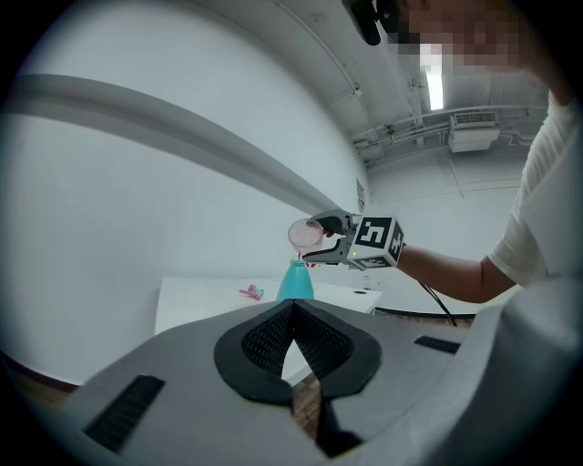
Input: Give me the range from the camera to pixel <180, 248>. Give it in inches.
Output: It's about 21.2 inches away.
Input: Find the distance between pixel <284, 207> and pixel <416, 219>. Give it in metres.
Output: They're about 2.619 metres apart.
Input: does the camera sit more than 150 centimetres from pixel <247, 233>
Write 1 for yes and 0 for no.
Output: 0
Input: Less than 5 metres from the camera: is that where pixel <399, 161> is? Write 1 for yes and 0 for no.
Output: 1
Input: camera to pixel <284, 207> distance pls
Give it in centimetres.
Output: That's 103.8 centimetres.
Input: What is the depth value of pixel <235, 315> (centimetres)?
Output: About 8.2 centimetres from the camera.
